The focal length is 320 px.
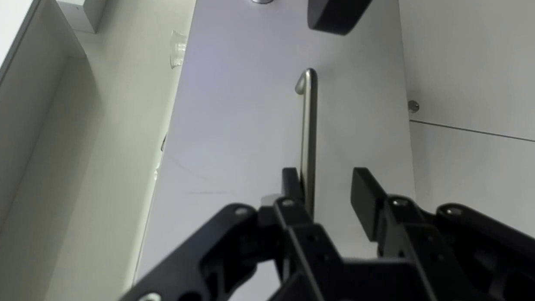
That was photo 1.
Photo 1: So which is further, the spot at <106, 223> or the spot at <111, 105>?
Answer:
Of the two, the spot at <106, 223> and the spot at <111, 105>, the farther is the spot at <111, 105>.
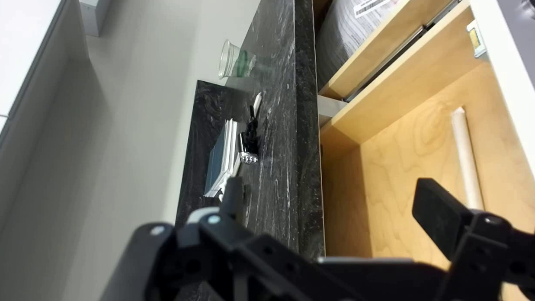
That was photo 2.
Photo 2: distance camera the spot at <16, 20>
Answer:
In camera coordinates, the spot at <16, 20> has a depth of 75.8 centimetres.
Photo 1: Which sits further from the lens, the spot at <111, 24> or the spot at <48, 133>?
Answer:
For the spot at <48, 133> versus the spot at <111, 24>, the deeper object is the spot at <111, 24>.
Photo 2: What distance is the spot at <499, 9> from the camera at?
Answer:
Seen from the camera, the spot at <499, 9> lies at a depth of 25.8 centimetres.
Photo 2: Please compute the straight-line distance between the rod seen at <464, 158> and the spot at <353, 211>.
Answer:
As the crow flies, the rod seen at <464, 158> to the spot at <353, 211> is 22.4 centimetres.
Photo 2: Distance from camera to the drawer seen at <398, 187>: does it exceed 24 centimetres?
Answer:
yep
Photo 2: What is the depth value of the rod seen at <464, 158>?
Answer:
Seen from the camera, the rod seen at <464, 158> lies at a depth of 36.6 centimetres.
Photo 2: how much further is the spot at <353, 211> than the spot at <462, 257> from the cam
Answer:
With the spot at <462, 257> set to zero depth, the spot at <353, 211> sits at 46.3 centimetres.
